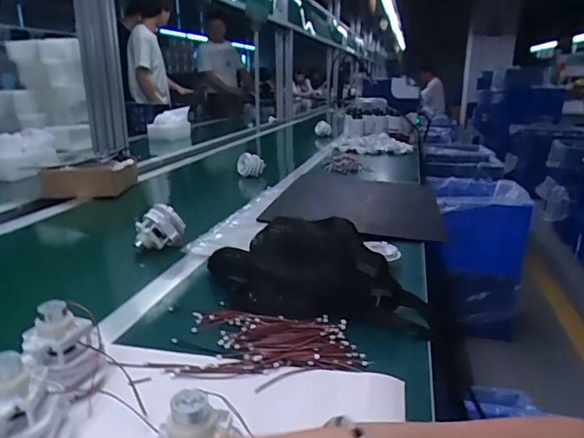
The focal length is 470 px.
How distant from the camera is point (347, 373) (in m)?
0.47

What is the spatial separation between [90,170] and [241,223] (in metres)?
0.48

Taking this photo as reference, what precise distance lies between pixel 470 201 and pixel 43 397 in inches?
77.75

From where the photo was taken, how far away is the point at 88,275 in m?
1.21

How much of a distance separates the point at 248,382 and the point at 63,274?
0.84 m

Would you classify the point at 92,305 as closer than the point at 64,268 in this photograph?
No

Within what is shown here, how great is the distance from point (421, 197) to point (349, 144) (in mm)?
973

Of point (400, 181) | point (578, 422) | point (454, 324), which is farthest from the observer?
point (454, 324)

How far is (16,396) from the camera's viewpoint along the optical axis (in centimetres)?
34.2

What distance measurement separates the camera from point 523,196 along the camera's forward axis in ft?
7.13

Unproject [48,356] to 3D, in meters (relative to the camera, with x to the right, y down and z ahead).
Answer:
(-0.223, 0.127, 0.429)

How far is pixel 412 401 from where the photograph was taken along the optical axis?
44.9 cm

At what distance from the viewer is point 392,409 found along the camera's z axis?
430 mm

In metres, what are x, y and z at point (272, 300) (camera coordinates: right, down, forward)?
(-0.025, 0.106, 0.605)

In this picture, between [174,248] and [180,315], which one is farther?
[174,248]

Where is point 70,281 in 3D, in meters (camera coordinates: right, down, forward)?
(-0.546, 0.154, 1.151)

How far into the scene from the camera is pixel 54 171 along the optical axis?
115.1 centimetres

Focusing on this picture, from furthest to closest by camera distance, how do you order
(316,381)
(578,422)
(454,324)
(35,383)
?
1. (454,324)
2. (316,381)
3. (35,383)
4. (578,422)

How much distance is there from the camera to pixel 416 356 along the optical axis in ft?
1.67

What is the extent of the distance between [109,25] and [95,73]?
14.7 centimetres

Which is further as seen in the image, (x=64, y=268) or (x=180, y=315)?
(x=64, y=268)

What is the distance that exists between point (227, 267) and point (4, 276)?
57.9cm

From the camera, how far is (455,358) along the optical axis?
2.12m
